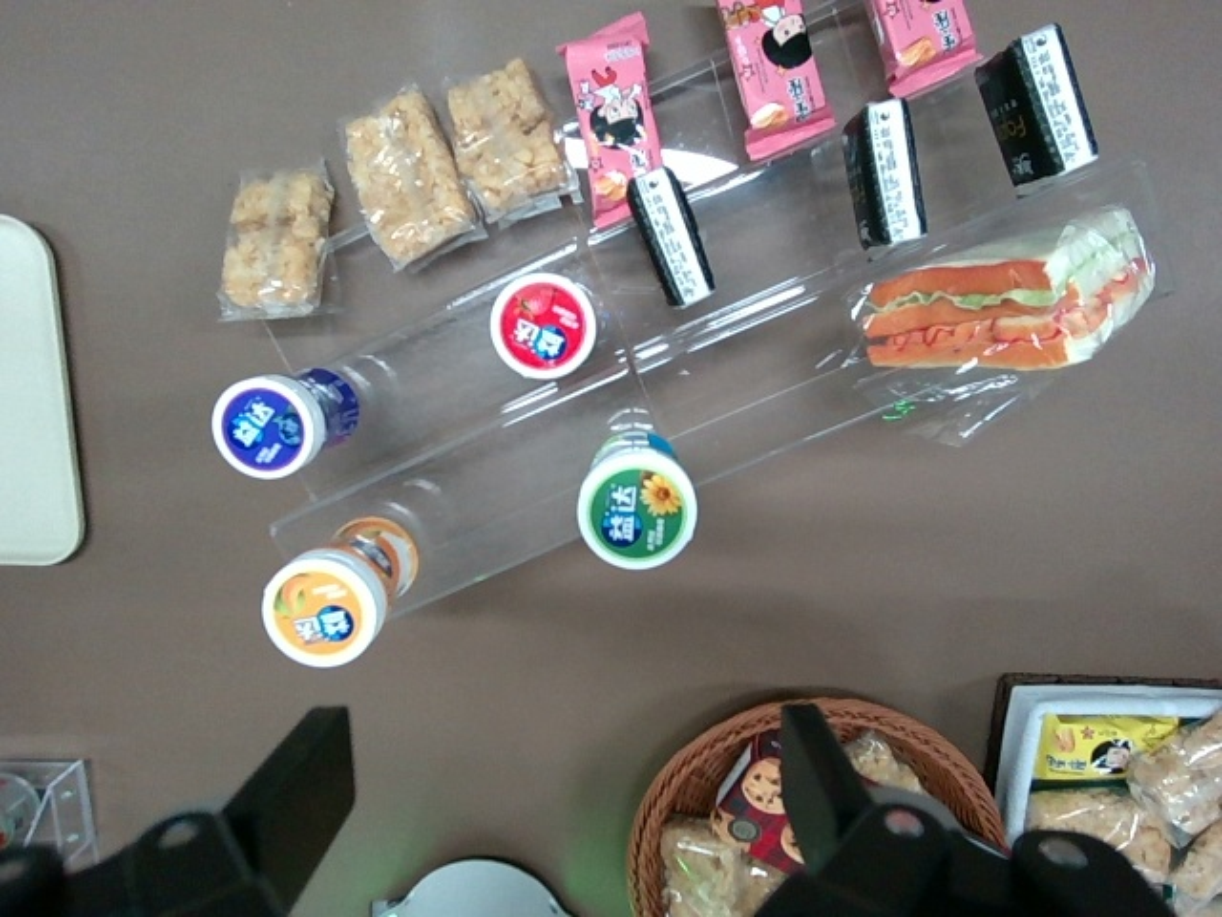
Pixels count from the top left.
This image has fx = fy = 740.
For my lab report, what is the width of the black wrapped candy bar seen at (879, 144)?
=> My estimate is 0.036 metres.
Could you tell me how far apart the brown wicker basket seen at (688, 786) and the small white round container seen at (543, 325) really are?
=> Best guess: 0.386 metres.
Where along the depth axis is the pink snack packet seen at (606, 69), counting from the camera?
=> Estimated at 0.452 metres.
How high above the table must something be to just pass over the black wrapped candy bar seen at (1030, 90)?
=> Its top is 0.143 metres up.
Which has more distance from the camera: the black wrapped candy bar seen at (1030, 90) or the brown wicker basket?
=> It would be the brown wicker basket.
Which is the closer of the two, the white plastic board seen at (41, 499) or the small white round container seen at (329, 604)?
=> The small white round container sits closer.
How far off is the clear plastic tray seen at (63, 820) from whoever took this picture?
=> I'd say 0.619 metres.
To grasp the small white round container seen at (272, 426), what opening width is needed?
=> It measures about 0.058 metres.
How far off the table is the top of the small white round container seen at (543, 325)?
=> It reaches 0.169 metres.
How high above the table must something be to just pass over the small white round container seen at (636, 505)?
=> It reaches 0.230 metres.
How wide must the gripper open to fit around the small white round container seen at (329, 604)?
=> 0.050 metres or so.
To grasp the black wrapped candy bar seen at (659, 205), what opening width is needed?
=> Close to 0.028 metres.
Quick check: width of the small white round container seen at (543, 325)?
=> About 0.055 metres, judging by the image.
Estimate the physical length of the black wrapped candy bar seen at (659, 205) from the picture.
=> Somewhere around 0.073 metres.
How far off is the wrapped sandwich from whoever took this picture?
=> It's 0.290 metres away.
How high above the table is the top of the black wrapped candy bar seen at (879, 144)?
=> It reaches 0.144 metres.
